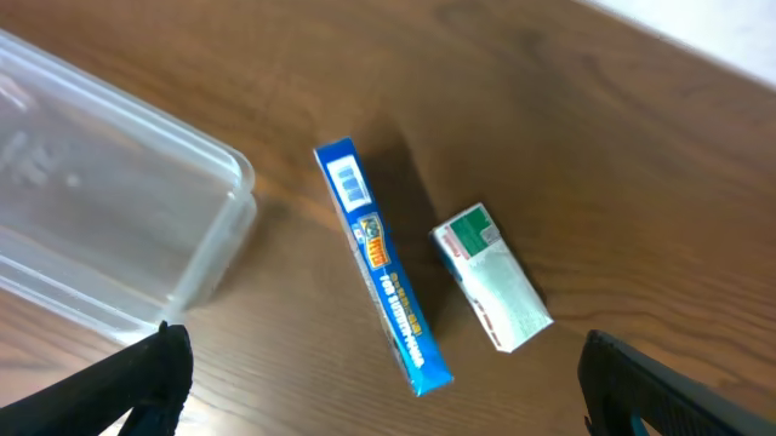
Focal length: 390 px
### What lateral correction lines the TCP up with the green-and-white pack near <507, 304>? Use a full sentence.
I need to move sideways to line up with the green-and-white pack near <507, 304>, and the move is 10 cm to the right.

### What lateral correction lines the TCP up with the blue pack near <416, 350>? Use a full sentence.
I need to move sideways to line up with the blue pack near <416, 350>, and the move is 2 cm to the right.

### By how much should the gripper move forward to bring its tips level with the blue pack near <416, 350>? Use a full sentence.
Depth-wise, along the approach, the blue pack near <416, 350> lies in front of the fingers by 11 cm.

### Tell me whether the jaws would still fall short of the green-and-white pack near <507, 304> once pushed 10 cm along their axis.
yes

